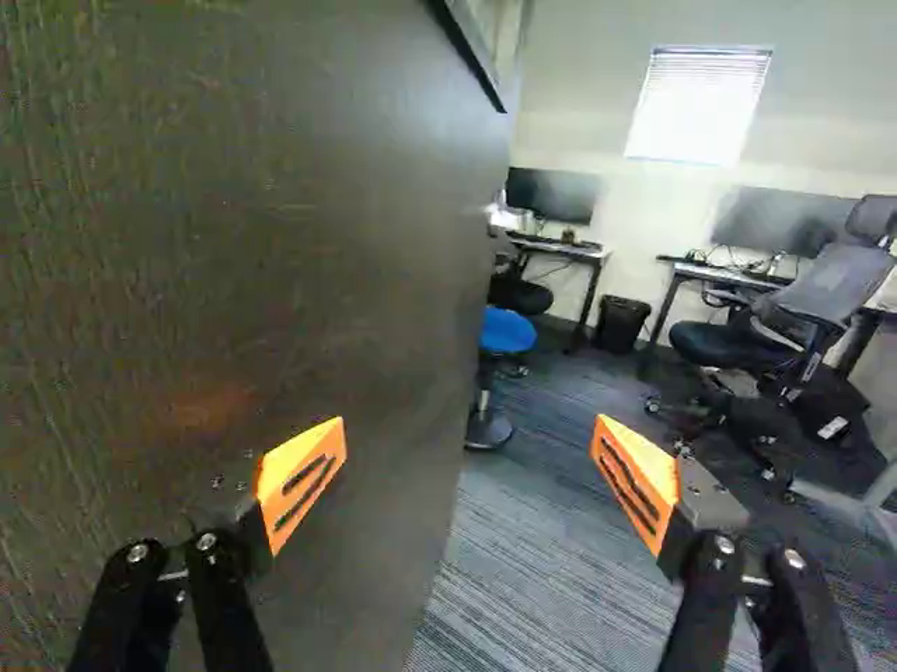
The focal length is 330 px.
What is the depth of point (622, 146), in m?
2.477
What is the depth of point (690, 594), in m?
0.090
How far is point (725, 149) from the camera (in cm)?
219.7
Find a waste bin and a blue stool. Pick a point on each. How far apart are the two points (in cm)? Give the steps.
Waste bin: pixel (621, 325), depth: about 266.1 cm
Blue stool: pixel (508, 333), depth: about 128.0 cm
Difference in the image plane: about 111.2 cm
Depth difference = 266.1 - 128.0 = 138.1 cm
Straight-line distance = sqrt(difference in the image plane^2 + depth difference^2) = sqrt(111.2^2 + 138.1^2) = 177.3 cm
